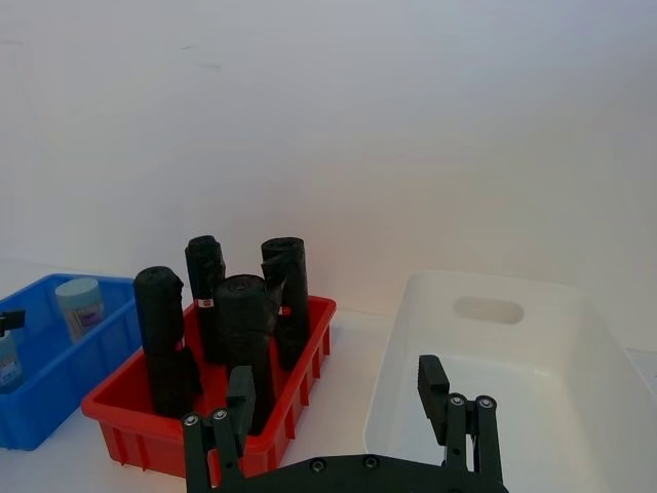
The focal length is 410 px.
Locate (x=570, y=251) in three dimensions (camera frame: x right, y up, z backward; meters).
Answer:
(0.305, -0.005, -0.503)

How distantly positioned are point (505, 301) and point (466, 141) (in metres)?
0.20

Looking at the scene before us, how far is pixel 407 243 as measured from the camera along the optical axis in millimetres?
562

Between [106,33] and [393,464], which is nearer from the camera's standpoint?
[393,464]

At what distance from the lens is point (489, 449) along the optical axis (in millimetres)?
127

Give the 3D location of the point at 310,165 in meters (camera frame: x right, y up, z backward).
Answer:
(-0.023, 0.112, -0.559)

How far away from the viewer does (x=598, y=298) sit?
0.52 meters

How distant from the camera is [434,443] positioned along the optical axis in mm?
396

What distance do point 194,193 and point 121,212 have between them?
0.15 m

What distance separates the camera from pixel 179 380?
1.321ft

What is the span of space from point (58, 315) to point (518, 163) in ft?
2.18

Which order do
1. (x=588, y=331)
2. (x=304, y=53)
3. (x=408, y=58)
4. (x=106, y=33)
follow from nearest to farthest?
(x=588, y=331), (x=408, y=58), (x=304, y=53), (x=106, y=33)

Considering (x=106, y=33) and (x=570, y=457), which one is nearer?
(x=570, y=457)

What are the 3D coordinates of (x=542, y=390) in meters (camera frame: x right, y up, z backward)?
(0.243, -0.162, -0.452)

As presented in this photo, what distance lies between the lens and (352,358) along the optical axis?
51.9 cm

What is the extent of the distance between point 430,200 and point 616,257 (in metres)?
0.23

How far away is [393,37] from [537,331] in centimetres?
38.3

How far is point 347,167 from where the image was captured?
545 mm

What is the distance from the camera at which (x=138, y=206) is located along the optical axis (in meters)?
0.67

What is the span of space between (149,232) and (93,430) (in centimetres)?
34.8

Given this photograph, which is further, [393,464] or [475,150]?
[475,150]

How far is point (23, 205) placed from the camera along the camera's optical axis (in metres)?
0.73

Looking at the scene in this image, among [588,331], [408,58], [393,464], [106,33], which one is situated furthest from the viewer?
[106,33]
